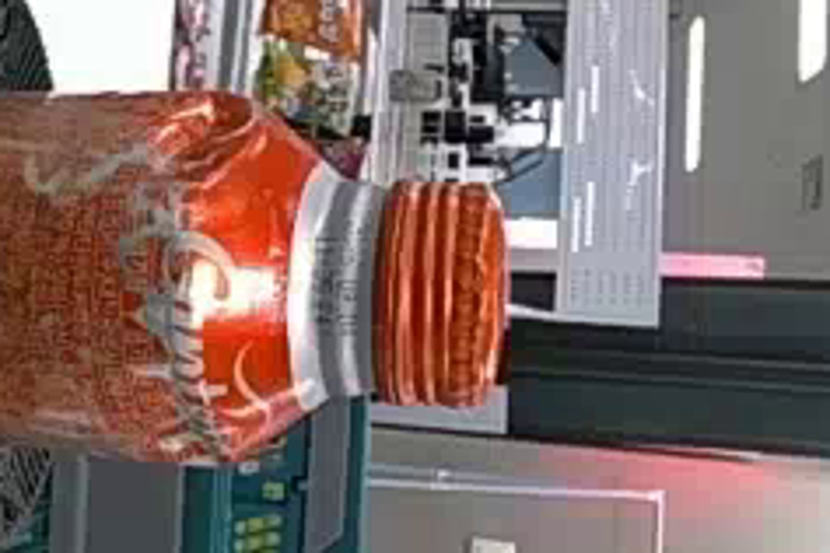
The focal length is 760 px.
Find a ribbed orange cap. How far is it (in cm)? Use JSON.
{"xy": [439, 271], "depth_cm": 12.9}
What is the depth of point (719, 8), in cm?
558.0
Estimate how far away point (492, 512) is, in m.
2.179
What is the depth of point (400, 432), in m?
2.248
